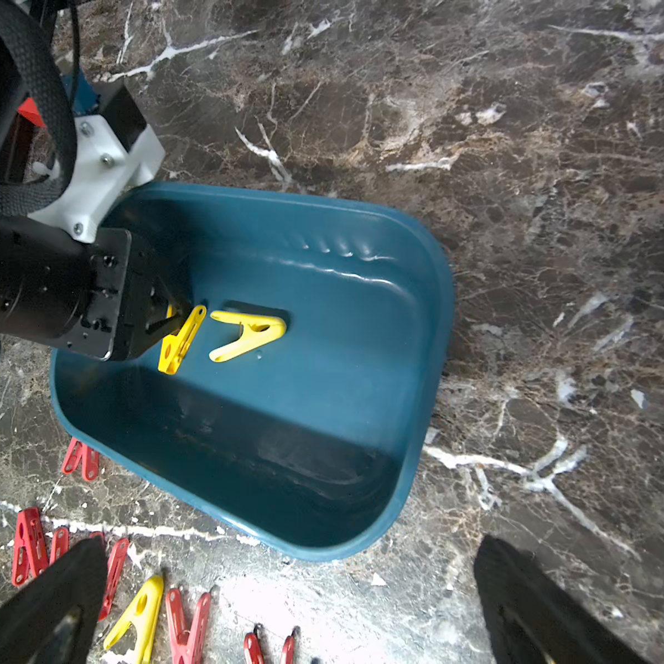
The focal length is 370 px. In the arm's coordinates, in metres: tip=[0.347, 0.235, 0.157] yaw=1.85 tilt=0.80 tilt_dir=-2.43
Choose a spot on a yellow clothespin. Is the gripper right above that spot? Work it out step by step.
Yellow clothespin: pixel (262, 328)
Where the gripper would land: (381, 491)
Error right in the image ~ -0.076 m
Error up in the image ~ 0.098 m
Image right, in the arm's axes = (cos(yaw), sin(yaw)) = (cos(1.85), sin(1.85)) = (-0.276, 0.961)
Image up, in the arm's axes = (-sin(yaw), cos(yaw)) = (-0.961, -0.276)
Move = error right * image right + error up * image up = -0.076 * (-0.276, 0.961) + 0.098 * (-0.961, -0.276) = (-0.073, -0.100) m
Goal = tip + move = (0.347, 0.235) + (-0.073, -0.100) = (0.274, 0.135) m
Distance to move = sqrt((-0.073)**2 + (-0.100)**2) = 0.124 m
Lined up (within 0.02 m)? 0.124 >= 0.02, so no
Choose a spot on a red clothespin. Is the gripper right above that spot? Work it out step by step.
Red clothespin: pixel (188, 639)
Where the gripper would land: (381, 491)
Error right in the image ~ -0.133 m
Error up in the image ~ -0.095 m
Image right, in the arm's axes = (cos(yaw), sin(yaw)) = (cos(1.85), sin(1.85)) = (-0.276, 0.961)
Image up, in the arm's axes = (-sin(yaw), cos(yaw)) = (-0.961, -0.276)
Move = error right * image right + error up * image up = -0.133 * (-0.276, 0.961) + (-0.095) * (-0.961, -0.276) = (0.128, -0.102) m
Goal = tip + move = (0.347, 0.235) + (0.128, -0.102) = (0.475, 0.133) m
Distance to move = sqrt(0.128**2 + (-0.102)**2) = 0.164 m
Lined up (within 0.02 m)? 0.164 >= 0.02, so no
